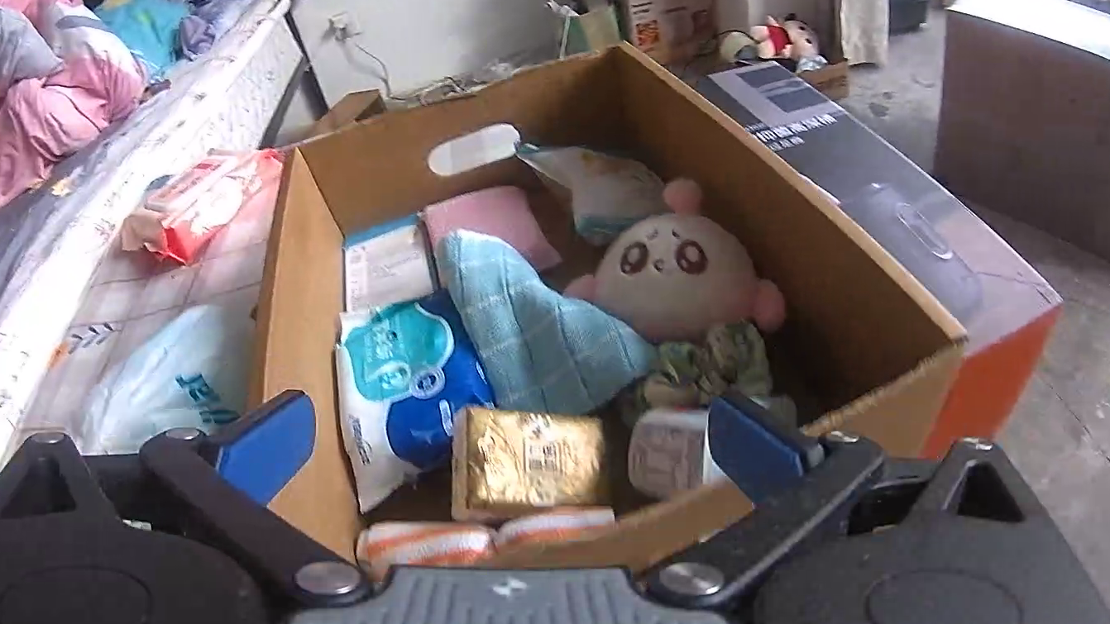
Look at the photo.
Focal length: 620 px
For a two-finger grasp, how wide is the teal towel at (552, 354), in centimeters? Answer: 7 cm.
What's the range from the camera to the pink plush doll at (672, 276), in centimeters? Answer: 33 cm.
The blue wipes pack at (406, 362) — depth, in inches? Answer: 14 in.
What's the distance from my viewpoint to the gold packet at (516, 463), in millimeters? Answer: 285 mm.
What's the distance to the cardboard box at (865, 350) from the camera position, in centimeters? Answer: 26 cm.
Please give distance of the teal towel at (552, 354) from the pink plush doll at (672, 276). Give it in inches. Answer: 3 in.
